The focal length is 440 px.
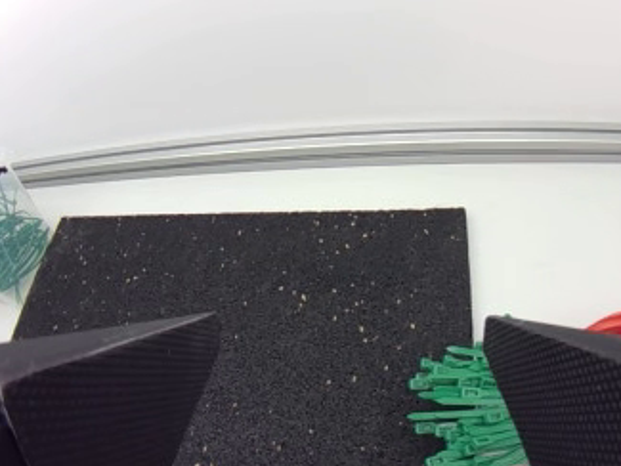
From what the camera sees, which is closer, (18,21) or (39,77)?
(18,21)

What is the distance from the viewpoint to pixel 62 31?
47.7 centimetres

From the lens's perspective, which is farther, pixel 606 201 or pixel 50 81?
pixel 50 81

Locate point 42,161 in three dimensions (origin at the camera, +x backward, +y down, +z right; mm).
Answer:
(-698, -126, -507)

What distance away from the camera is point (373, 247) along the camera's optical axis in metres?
0.465

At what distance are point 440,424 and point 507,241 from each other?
0.243 m

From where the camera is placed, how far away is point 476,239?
17.81 inches

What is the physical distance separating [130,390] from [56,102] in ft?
2.263

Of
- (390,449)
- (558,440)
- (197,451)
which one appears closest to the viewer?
(558,440)

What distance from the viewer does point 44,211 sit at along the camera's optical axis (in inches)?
26.03

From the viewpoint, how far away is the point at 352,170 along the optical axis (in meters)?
0.551

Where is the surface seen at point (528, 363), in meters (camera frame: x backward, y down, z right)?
(-0.078, 0.028, 0.044)

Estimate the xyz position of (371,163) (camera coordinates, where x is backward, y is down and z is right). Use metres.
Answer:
(-0.548, -0.089, 0.078)

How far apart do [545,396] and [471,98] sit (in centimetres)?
48.9

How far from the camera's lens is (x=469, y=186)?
49.7 cm

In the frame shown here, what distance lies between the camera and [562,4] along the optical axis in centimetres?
36.0

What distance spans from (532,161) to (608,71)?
0.157m

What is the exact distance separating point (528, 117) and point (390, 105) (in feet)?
0.595

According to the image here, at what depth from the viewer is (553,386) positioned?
0.224ft

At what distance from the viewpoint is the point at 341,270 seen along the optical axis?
45.8 cm

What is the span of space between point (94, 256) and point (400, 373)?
43.1cm

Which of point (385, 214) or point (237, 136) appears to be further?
point (237, 136)

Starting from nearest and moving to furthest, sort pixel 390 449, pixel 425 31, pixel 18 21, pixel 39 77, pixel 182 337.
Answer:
1. pixel 182 337
2. pixel 390 449
3. pixel 425 31
4. pixel 18 21
5. pixel 39 77
